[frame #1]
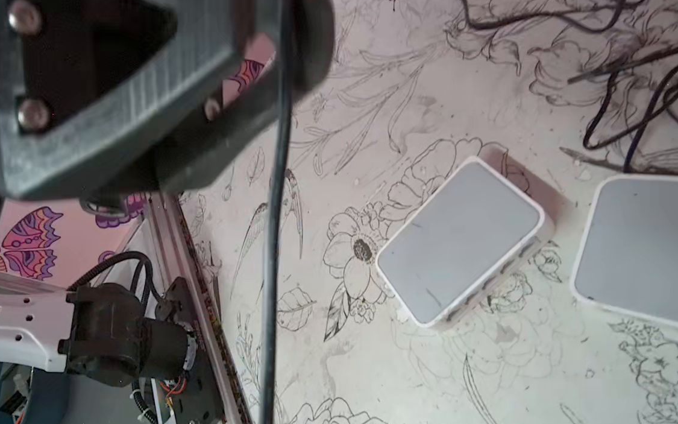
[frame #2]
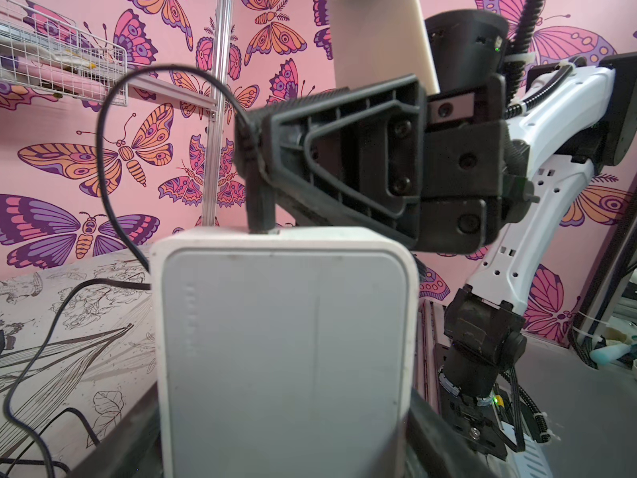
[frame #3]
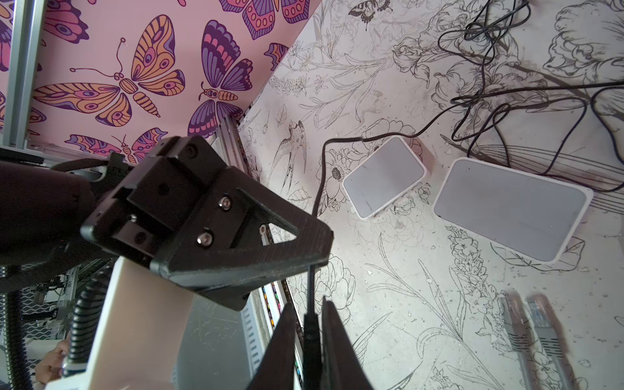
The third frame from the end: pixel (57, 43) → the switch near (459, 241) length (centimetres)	25.9
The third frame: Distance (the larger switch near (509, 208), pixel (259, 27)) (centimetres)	58.4
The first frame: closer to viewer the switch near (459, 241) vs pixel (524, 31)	switch near (459, 241)
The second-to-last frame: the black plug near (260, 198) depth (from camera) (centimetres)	7.1
